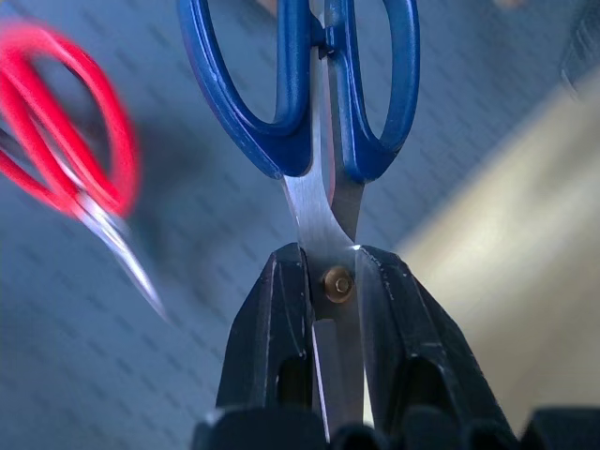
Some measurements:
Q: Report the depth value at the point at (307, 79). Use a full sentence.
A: From the look of it, the point at (307, 79) is 9.7 cm from the camera.
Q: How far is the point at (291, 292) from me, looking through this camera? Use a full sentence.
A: Seen from the camera, the point at (291, 292) lies at a depth of 7.6 cm.
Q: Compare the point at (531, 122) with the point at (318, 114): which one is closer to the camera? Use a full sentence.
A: Of the point at (531, 122) and the point at (318, 114), the shallower in depth is the point at (318, 114).
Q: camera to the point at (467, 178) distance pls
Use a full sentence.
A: The distance from the camera to the point at (467, 178) comes out to 33.3 cm.
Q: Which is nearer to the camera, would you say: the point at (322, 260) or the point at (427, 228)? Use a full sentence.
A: Between the point at (322, 260) and the point at (427, 228), the lens is nearest to the point at (322, 260).
